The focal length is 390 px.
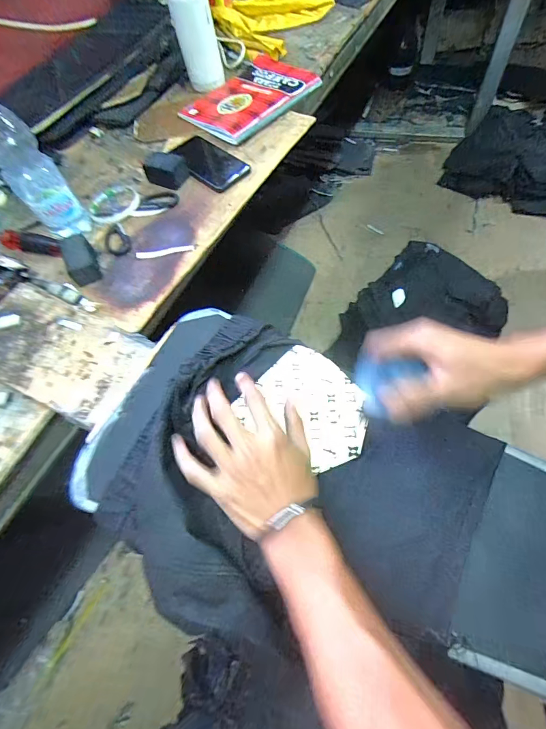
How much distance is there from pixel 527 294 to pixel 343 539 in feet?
4.453

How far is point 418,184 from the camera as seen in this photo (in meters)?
1.592

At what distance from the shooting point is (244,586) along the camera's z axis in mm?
386

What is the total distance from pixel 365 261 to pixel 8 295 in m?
1.196

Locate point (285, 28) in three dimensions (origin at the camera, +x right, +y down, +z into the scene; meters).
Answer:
(0.032, -0.830, 0.845)

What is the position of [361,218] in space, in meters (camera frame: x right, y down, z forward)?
(0.379, -0.628, 1.536)

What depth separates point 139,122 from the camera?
73.2 centimetres

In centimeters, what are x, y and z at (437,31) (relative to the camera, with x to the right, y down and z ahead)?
(78.7, -159.0, 157.7)

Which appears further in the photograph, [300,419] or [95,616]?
[95,616]

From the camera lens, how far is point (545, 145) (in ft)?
4.843

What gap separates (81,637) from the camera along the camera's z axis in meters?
1.135

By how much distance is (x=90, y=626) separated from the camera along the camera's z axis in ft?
3.749

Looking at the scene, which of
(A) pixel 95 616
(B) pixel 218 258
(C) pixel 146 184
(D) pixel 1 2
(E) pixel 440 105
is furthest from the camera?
(E) pixel 440 105

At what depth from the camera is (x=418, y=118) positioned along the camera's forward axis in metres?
1.698

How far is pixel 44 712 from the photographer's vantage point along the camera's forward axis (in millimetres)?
1095

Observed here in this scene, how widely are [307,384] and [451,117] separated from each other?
190.9 centimetres

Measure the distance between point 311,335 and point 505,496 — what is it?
1098 millimetres

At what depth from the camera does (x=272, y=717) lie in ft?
1.598

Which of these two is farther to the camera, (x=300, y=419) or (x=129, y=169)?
(x=129, y=169)

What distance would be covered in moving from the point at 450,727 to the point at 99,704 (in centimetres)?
116.7

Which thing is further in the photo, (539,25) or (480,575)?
(539,25)

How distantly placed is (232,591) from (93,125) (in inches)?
32.30

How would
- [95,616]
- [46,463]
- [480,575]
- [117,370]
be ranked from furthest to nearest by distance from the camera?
1. [95,616]
2. [46,463]
3. [117,370]
4. [480,575]
